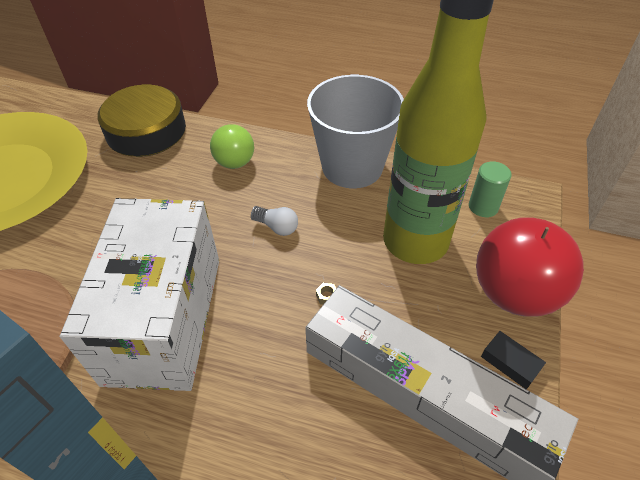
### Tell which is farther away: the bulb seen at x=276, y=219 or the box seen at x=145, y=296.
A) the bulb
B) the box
A

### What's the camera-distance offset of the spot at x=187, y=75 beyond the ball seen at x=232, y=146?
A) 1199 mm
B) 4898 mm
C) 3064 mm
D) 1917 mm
A

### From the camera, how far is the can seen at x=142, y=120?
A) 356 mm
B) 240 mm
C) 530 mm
C

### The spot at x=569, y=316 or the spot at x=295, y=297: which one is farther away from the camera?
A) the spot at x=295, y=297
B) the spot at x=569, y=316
B

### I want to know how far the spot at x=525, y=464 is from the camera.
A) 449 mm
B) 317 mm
B

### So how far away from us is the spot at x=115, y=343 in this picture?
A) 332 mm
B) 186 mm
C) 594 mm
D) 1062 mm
A

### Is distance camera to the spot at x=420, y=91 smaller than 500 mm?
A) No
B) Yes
B

